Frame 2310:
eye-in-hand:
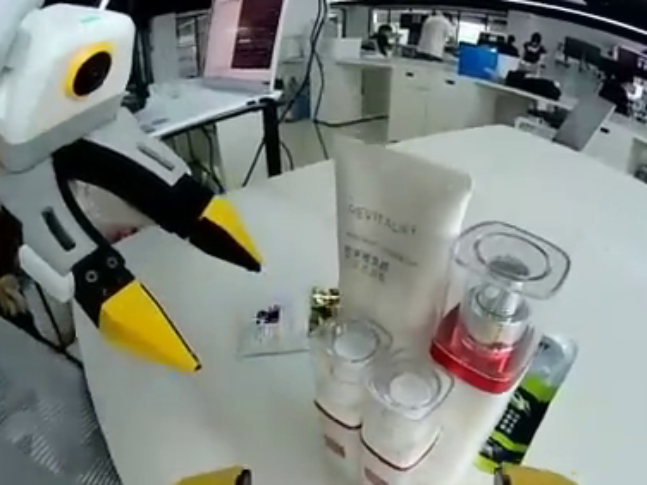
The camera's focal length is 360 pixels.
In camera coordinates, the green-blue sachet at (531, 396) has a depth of 0.22m.
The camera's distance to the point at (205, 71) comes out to 0.78m.
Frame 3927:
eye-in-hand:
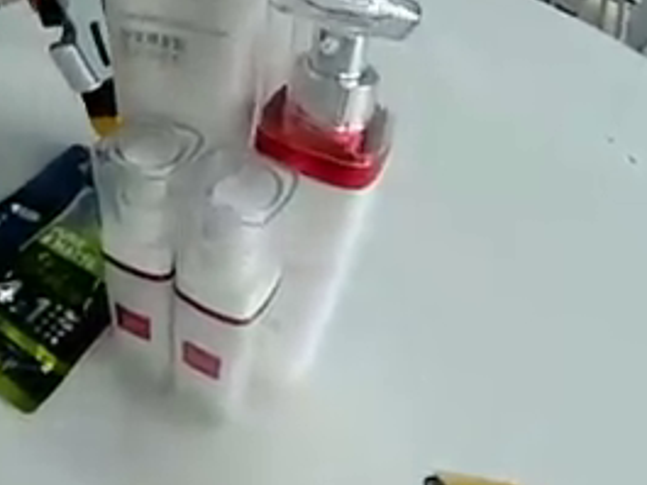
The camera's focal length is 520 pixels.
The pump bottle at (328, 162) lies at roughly 0.14m from the camera.
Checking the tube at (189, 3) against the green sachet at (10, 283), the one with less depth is the tube.
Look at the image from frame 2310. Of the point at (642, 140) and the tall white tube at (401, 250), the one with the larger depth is the point at (642, 140).
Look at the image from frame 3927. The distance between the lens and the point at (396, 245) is 0.31m.
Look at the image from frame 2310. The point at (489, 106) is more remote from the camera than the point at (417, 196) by 2.25m.
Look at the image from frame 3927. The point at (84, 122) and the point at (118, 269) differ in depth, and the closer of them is the point at (118, 269).
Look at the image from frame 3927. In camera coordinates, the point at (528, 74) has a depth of 0.57m.
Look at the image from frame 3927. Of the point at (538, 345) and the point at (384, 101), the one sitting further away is the point at (384, 101).
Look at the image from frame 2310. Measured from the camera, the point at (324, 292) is 0.35m away.
